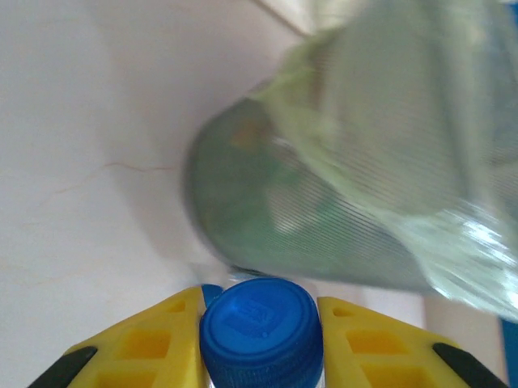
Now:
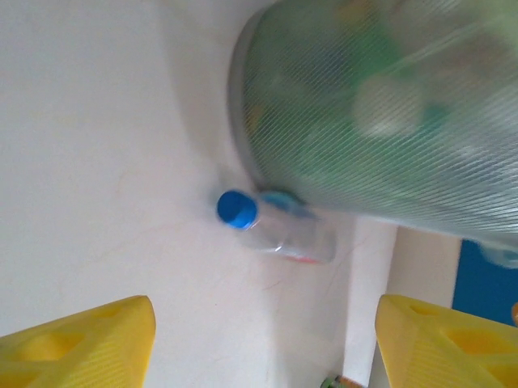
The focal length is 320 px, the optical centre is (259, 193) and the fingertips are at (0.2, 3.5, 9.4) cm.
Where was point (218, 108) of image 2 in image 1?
[179, 220]
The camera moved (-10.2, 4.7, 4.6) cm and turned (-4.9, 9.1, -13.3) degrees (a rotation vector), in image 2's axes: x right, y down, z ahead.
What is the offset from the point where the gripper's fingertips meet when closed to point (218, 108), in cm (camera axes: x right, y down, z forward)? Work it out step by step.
Same point in image 1: (179, 220)
Lens distortion: small
Corrected for the turn = (179, 220) rotated by (4.9, -9.1, 13.3) degrees = (122, 167)
Shift in x = 122 − 218 = -96 px
Pixels from centre = 122 − 259 = -137 px
Depth = (focal length × move right − pixels from centre × move ahead) ÷ shift = (320 × (-10.2) − (-137) × 4.6) ÷ (-96) = (-3264 − (-630.2)) ÷ (-96) = -2633.8 ÷ (-96) = 27.4 cm
Right of the camera = (x − centre x) × depth ÷ focal length = (218 − 259) × 27.4 ÷ 320 = -3.5 cm
Down from the camera = (y − centre y) × depth ÷ focal length = (108 − 193) × 27.4 ÷ 320 = -7.3 cm
Offset = (right, down, depth) − fingertips = (-3.5, -7.3, 27.4) − (0.2, 3.5, 9.4) = (-3.7, -10.8, 18.0) cm
Between the fingers? no
